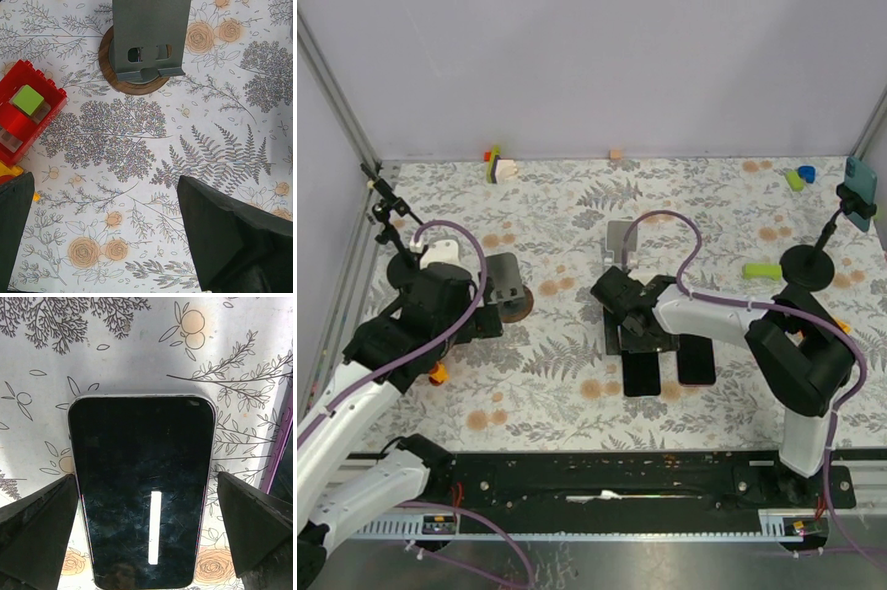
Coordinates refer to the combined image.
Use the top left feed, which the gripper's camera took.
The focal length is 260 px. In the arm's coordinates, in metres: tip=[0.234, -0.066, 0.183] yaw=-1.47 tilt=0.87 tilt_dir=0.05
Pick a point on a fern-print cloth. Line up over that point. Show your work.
Fern-print cloth: at (104, 201)
Going straight down, the gripper lands at: (97, 164)
Error right in the image ≈ 0.008 m
Error up in the image ≈ -0.046 m
Image right, in the arm's axes = (cos(yaw), sin(yaw)) = (cos(-1.47), sin(-1.47)) = (0.101, -0.995)
Image up, in the arm's axes = (-sin(yaw), cos(yaw)) = (0.995, 0.101)
Move = error right * image right + error up * image up = 0.008 * (0.101, -0.995) + (-0.046) * (0.995, 0.101) = (-0.045, -0.013) m
Goal = tip + move = (0.234, -0.066) + (-0.045, -0.013) = (0.189, -0.079) m
Length of the move = sqrt((-0.045)^2 + (-0.013)^2) = 0.047 m
Lined up before moving (within 0.02 m)? 0.047 >= 0.02, so no
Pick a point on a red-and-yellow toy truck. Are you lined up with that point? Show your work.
Red-and-yellow toy truck: at (10, 119)
Going straight down, the gripper lands at: (97, 164)
Error right in the image ≈ -0.097 m
Error up in the image ≈ 0.052 m
Image right, in the arm's axes = (cos(yaw), sin(yaw)) = (cos(-1.47), sin(-1.47)) = (0.101, -0.995)
Image up, in the arm's axes = (-sin(yaw), cos(yaw)) = (0.995, 0.101)
Move = error right * image right + error up * image up = -0.097 * (0.101, -0.995) + 0.052 * (0.995, 0.101) = (0.042, 0.102) m
Goal = tip + move = (0.234, -0.066) + (0.042, 0.102) = (0.276, 0.036) m
Length of the move = sqrt(0.042^2 + 0.102^2) = 0.110 m
Lined up (within 0.02 m)? 0.110 >= 0.02, so no
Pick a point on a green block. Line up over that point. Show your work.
Green block: at (28, 99)
Going straight down, the gripper lands at: (97, 164)
Error right in the image ≈ -0.076 m
Error up in the image ≈ 0.073 m
Image right, in the arm's axes = (cos(yaw), sin(yaw)) = (cos(-1.47), sin(-1.47)) = (0.101, -0.995)
Image up, in the arm's axes = (-sin(yaw), cos(yaw)) = (0.995, 0.101)
Move = error right * image right + error up * image up = -0.076 * (0.101, -0.995) + 0.073 * (0.995, 0.101) = (0.065, 0.083) m
Goal = tip + move = (0.234, -0.066) + (0.065, 0.083) = (0.299, 0.017) m
Length of the move = sqrt(0.065^2 + 0.083^2) = 0.105 m
Lined up before moving (within 0.02 m)? 0.105 >= 0.02, so no
